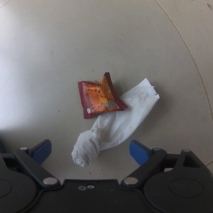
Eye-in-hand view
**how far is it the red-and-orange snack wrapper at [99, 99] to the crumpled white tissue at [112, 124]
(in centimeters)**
About 4.3 cm.

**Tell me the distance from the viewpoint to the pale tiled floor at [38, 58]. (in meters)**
0.230 m.

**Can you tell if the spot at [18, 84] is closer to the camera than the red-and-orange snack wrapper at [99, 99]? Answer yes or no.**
no

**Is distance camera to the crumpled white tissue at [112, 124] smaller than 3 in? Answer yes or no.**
no

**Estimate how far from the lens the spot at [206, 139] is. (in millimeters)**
It's roughly 195 mm from the lens.

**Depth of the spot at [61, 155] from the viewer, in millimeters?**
I'd estimate 217 mm.

